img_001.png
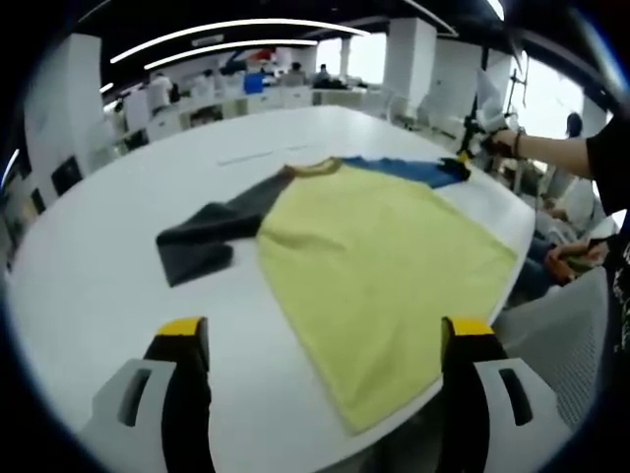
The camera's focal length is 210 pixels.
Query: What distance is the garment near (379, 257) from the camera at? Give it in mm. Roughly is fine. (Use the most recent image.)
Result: 257
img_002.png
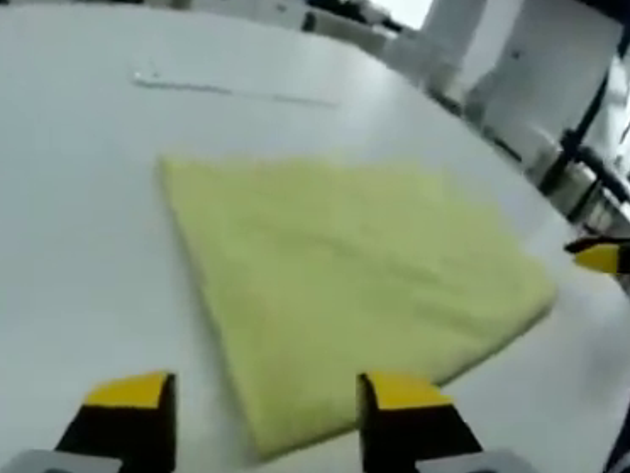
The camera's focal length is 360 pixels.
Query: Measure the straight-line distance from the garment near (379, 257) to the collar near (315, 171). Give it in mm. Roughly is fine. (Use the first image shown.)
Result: 231
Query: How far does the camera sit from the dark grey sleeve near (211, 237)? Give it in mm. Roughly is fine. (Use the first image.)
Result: 265
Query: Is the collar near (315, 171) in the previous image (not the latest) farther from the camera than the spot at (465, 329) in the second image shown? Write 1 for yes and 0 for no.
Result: 1
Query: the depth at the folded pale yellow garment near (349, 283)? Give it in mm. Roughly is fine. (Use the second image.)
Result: 235
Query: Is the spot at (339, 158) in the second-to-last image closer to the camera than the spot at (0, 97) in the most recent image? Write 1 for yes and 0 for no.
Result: 0
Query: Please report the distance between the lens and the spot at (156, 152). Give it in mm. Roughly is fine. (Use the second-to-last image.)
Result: 581
